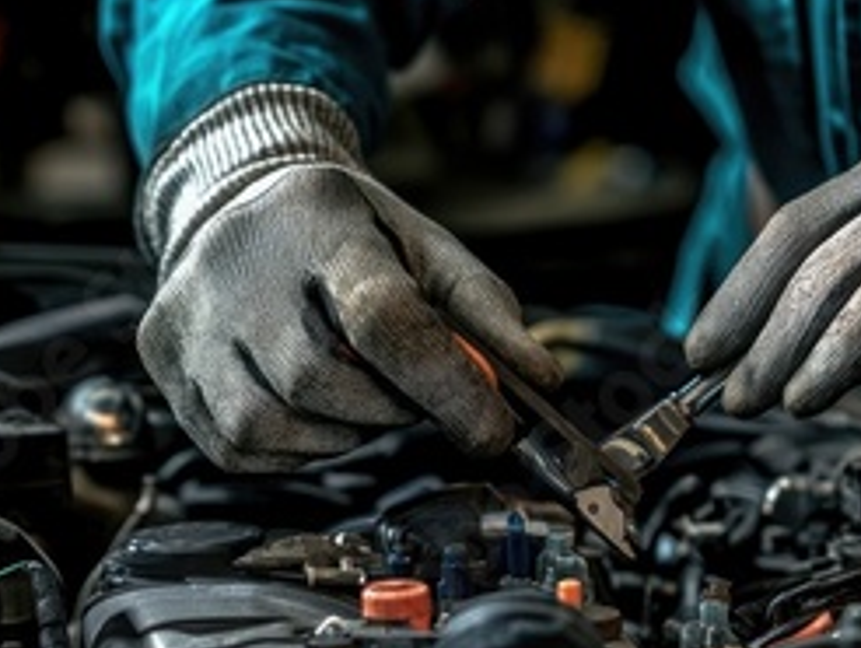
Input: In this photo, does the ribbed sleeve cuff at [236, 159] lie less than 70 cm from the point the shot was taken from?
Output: no
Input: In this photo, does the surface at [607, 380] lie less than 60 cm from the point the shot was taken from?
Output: no
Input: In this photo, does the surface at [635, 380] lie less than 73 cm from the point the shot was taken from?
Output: no
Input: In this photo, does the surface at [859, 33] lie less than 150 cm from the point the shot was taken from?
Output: yes
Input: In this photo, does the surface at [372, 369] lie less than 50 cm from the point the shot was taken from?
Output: no
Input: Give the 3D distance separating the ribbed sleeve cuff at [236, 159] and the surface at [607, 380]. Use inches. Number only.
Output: 6.5
